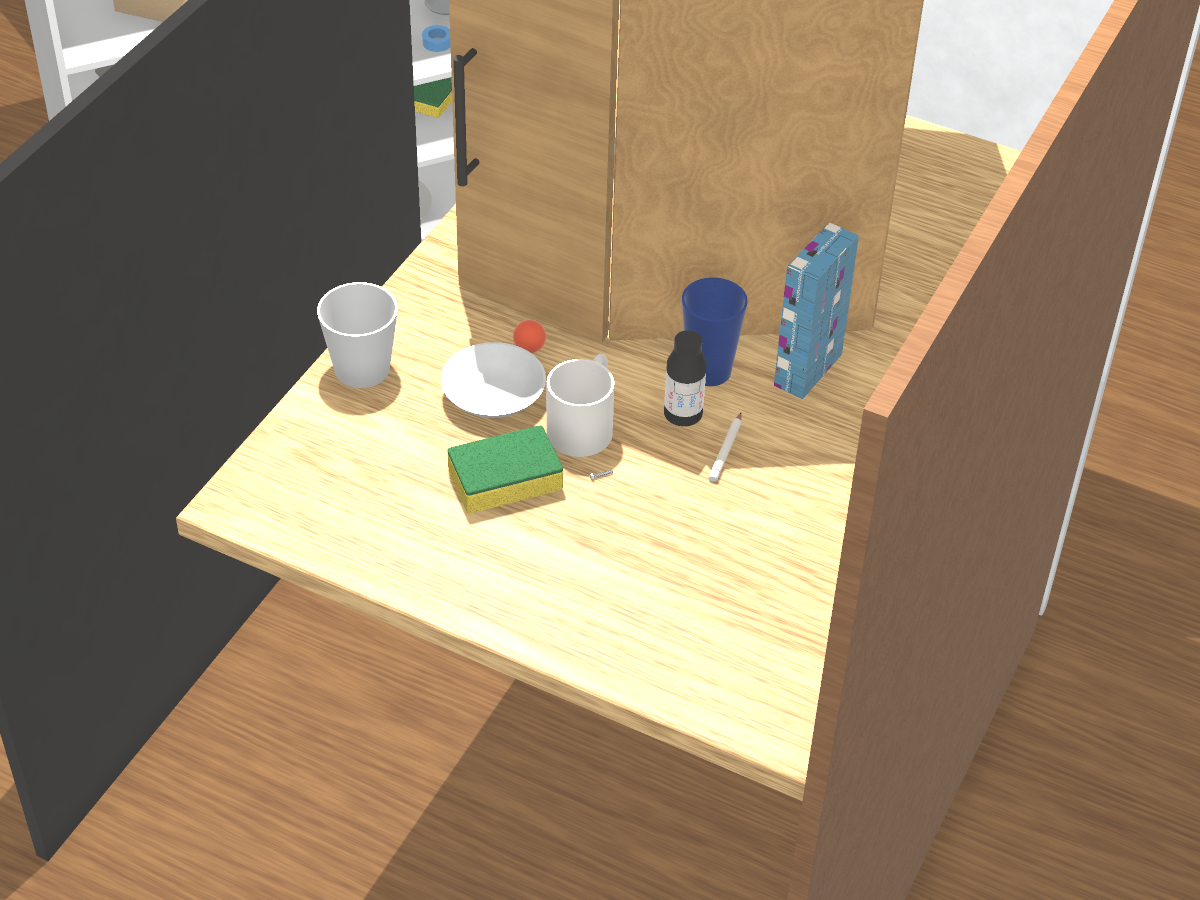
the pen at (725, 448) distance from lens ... 7.6 ft
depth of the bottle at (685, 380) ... 7.6 ft
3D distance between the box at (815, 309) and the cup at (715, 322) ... 0.4 ft
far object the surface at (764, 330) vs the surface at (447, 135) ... the surface at (447, 135)
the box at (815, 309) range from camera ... 7.5 ft
